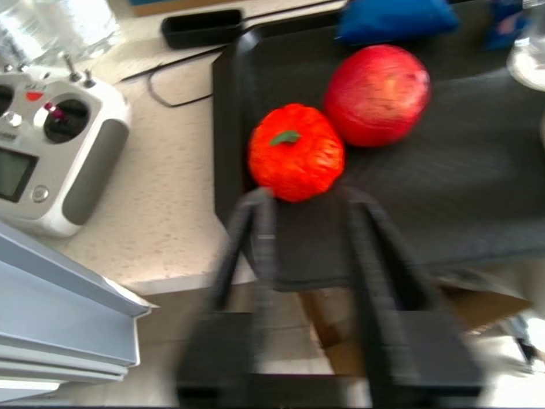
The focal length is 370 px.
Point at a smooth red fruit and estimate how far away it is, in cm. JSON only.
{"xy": [377, 94], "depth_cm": 30.5}
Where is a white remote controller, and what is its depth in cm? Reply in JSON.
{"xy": [24, 145], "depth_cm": 35.8}
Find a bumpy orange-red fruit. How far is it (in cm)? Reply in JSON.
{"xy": [296, 152], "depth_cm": 29.9}
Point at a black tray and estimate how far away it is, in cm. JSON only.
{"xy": [452, 192], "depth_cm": 32.7}
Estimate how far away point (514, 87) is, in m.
0.372
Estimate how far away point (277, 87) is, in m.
0.403
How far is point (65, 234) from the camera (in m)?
0.341
